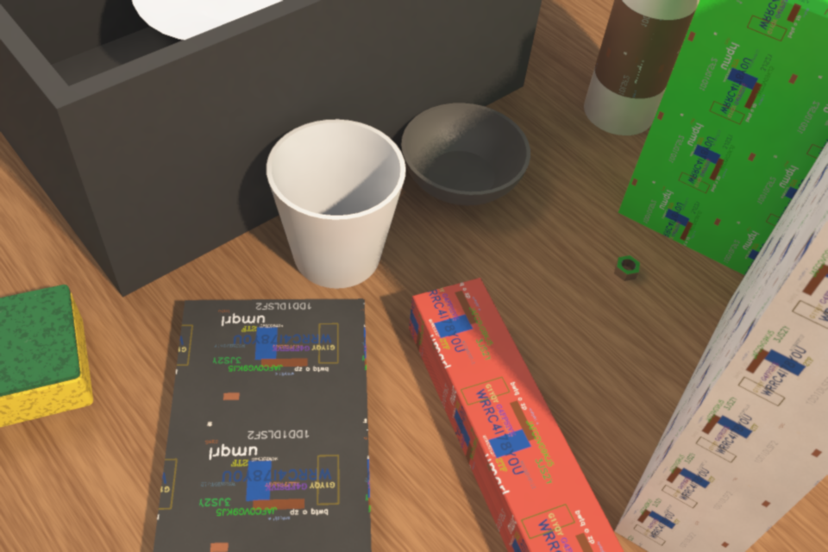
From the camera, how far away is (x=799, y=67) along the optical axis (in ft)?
1.66

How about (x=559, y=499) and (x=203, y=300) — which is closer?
(x=559, y=499)

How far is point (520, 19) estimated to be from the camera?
67.6 cm

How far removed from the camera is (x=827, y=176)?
1.225 ft

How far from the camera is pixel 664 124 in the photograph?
58.5 cm

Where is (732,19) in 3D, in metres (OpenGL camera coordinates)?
(0.188, 0.152, -0.508)

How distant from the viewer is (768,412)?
1.195ft

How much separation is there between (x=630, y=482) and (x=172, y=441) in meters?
0.28

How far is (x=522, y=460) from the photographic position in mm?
490

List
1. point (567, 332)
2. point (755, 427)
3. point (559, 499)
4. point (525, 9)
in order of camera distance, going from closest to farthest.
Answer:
point (755, 427) → point (559, 499) → point (567, 332) → point (525, 9)

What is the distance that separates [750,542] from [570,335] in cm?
19.2

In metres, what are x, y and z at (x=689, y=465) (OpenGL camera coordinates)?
(0.135, -0.093, -0.422)

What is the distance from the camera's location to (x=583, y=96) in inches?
29.32

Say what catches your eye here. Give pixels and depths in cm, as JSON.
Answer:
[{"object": "nut", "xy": [630, 264], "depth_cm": 62.9}]

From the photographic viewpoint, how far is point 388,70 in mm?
611

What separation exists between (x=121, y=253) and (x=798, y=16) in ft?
1.42

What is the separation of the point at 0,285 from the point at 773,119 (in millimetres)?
519

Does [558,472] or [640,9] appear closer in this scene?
[558,472]
